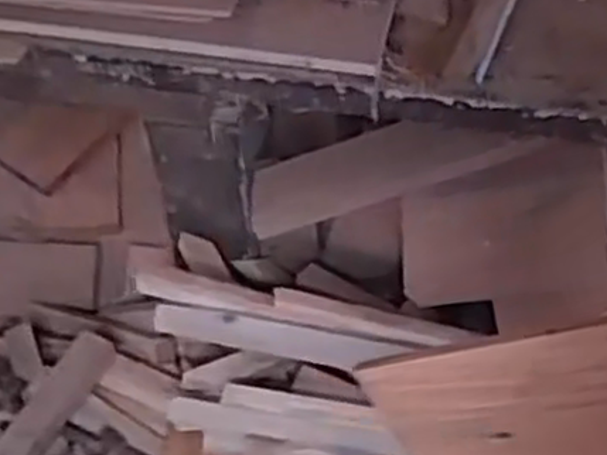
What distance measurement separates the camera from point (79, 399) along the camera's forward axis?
62.38 inches

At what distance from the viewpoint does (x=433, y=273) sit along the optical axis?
1411 millimetres

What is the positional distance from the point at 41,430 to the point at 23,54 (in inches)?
22.09

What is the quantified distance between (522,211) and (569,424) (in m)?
0.643

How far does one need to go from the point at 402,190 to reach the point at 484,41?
246mm

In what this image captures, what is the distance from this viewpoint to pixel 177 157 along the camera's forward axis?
1.624m

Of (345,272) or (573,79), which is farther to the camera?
(345,272)

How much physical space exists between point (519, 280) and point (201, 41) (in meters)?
0.556

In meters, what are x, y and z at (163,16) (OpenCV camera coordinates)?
(-0.183, -0.281, 1.300)

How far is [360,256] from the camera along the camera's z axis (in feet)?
5.513

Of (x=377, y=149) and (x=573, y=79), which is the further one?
(x=377, y=149)

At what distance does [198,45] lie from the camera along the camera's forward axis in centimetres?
132.6

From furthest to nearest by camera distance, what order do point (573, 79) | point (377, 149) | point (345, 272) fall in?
point (345, 272), point (377, 149), point (573, 79)

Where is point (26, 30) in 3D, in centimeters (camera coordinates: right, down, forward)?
(-37.7, -27.3, 136.6)

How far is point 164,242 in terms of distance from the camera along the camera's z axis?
77.43 inches

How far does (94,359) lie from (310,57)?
0.630 metres

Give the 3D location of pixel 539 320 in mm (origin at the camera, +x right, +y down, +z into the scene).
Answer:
(341, 132, 1391)

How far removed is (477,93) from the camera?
4.319 feet

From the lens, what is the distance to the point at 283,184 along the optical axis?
1.488 meters

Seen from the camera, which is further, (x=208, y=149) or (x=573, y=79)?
(x=208, y=149)

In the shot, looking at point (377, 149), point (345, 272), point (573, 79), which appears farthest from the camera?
point (345, 272)

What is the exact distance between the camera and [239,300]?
143.3cm

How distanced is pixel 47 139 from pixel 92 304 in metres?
0.334
